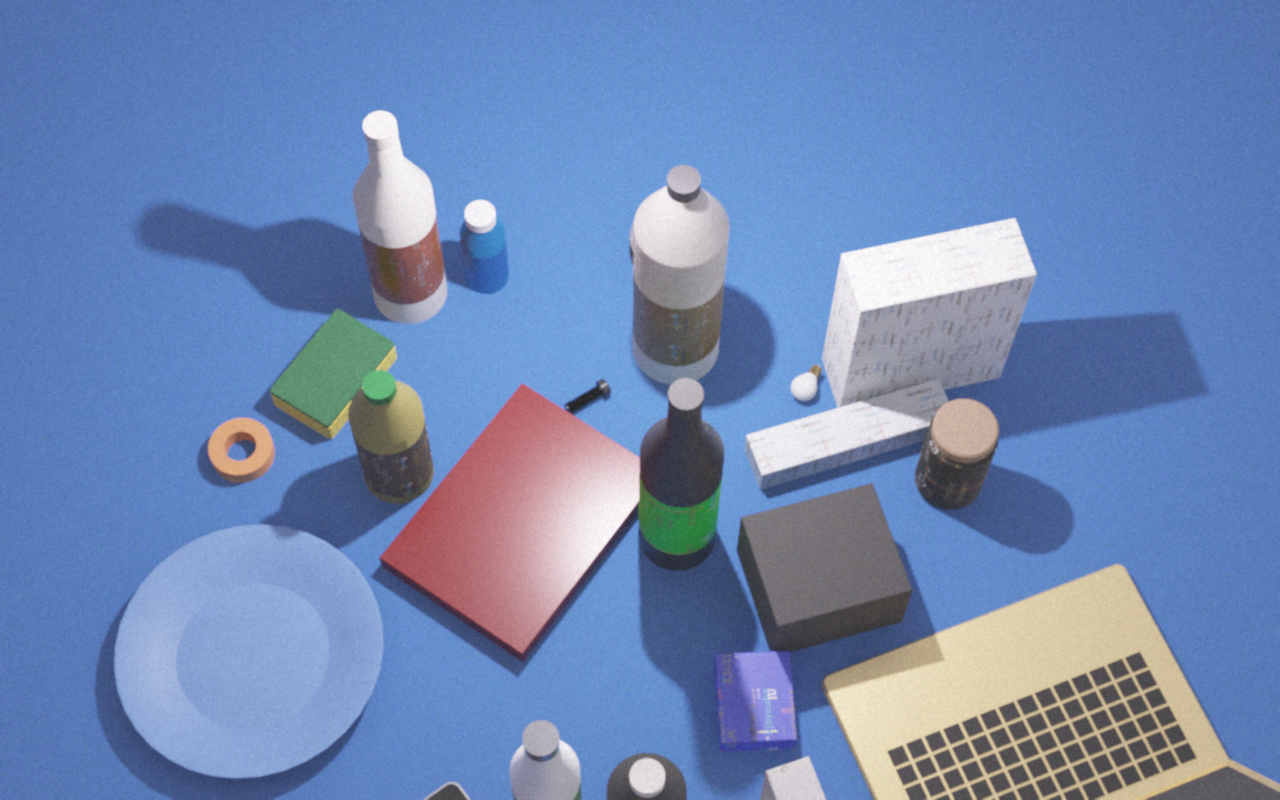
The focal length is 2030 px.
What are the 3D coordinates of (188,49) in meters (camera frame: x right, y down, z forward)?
(-0.498, -0.387, 2.235)

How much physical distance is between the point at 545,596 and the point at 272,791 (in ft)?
1.01

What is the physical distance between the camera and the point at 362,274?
6.912 ft

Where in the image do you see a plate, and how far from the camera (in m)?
[248, 651], 1.914 m

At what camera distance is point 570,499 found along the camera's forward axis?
6.450ft

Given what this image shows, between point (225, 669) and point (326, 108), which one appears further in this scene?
point (326, 108)

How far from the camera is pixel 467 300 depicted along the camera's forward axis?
209.4 centimetres

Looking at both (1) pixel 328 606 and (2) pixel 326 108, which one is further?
(2) pixel 326 108

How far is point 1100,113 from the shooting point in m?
2.21

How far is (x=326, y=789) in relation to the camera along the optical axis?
1859 mm

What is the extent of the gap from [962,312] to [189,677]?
2.634 feet

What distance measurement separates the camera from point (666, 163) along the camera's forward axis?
85.52 inches

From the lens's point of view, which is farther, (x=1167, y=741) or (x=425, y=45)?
(x=425, y=45)

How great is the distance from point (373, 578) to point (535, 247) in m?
0.40

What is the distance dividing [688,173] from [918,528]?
44.0cm

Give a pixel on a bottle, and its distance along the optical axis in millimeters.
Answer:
[680,482], 1787 millimeters

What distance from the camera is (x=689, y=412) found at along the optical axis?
1.71 m

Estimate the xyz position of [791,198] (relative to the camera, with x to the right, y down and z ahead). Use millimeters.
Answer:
(161, -214, 2154)

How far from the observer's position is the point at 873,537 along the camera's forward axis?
188.7cm
